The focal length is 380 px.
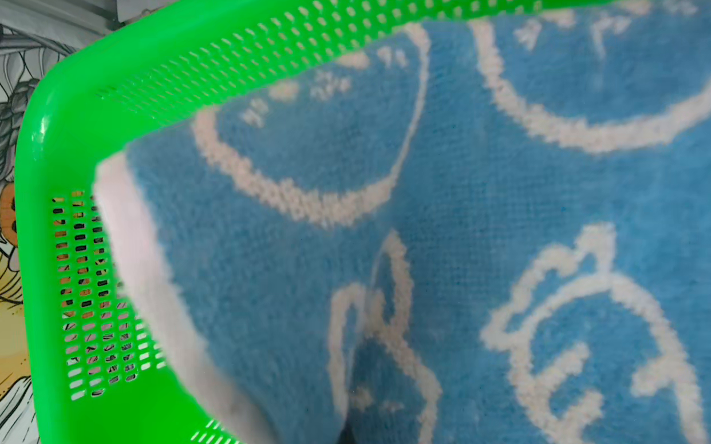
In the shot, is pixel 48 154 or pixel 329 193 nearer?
pixel 329 193

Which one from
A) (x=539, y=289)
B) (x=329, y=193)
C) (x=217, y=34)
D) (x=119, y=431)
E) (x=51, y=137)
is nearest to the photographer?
(x=329, y=193)

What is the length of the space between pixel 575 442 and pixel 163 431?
27.2cm

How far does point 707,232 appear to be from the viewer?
3.51 inches

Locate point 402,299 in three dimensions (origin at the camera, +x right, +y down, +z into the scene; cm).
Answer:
(1.0, 1.6, 9.1)

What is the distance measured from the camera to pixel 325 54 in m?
0.195

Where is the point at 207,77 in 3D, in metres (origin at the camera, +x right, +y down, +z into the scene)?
(-0.085, -0.077, 0.208)

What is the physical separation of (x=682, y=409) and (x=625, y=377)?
1.2 centimetres

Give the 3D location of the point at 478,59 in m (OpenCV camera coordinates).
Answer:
(0.025, -0.032, 0.082)

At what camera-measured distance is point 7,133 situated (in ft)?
0.919

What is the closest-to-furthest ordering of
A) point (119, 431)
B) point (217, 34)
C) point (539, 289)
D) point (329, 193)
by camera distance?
point (329, 193)
point (539, 289)
point (217, 34)
point (119, 431)

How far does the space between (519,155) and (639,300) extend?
4.0cm

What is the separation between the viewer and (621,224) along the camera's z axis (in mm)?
90

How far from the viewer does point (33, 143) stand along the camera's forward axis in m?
0.219

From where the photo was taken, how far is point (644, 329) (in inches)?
3.69

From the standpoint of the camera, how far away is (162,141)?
2.41 inches

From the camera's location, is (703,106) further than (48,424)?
No

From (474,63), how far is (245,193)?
0.178 ft

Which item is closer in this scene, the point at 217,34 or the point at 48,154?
the point at 217,34

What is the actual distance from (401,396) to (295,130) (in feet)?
0.207

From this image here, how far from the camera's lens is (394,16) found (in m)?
0.175

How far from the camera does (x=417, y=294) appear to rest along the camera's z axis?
0.091 m

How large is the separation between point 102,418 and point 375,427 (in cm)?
24.7
